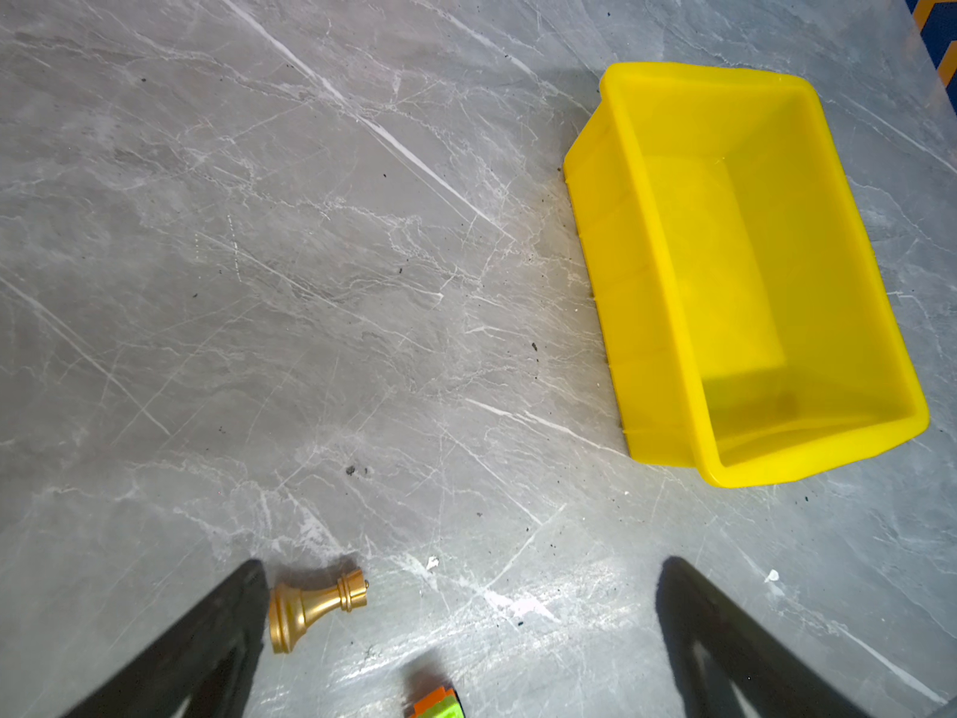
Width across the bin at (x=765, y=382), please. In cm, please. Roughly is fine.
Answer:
19 cm
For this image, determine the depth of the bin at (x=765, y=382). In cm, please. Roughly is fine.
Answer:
32 cm
